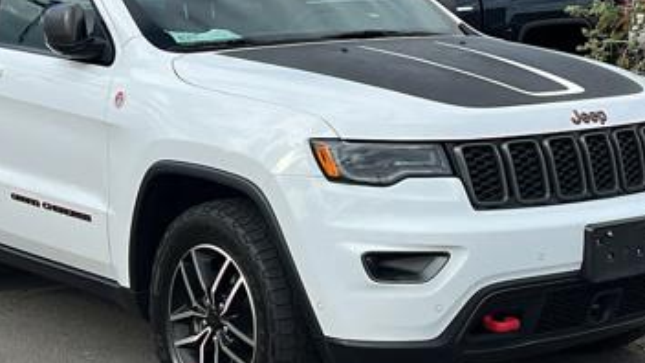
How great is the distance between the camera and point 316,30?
5347 millimetres

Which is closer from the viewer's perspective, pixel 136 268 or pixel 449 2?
pixel 136 268

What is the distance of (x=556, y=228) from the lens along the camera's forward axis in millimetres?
4229

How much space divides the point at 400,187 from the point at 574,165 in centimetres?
65

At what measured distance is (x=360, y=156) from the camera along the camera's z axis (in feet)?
13.7

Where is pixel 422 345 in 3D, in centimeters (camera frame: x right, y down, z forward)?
(31, 51, 418)

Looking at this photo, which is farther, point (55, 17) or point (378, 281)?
point (55, 17)

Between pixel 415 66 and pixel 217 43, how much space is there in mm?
819

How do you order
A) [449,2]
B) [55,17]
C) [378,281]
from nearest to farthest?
[378,281], [55,17], [449,2]

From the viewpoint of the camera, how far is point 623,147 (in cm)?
458

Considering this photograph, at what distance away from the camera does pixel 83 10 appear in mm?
5132

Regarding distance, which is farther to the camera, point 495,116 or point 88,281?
point 88,281

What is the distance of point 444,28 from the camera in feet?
19.0

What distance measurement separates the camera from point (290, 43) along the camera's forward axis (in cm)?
518

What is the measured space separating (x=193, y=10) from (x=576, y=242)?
1.86 m

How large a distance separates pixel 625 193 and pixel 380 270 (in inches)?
37.4

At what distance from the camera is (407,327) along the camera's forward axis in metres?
4.15

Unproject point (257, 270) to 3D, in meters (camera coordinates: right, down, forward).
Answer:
(-0.21, 0.29, 4.37)

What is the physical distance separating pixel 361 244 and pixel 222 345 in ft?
2.75

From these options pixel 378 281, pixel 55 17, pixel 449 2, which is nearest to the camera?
pixel 378 281

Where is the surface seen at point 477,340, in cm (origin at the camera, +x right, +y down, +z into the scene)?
(49, 50, 424)

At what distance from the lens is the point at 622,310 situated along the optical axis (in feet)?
15.0

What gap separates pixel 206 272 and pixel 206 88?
2.10 feet
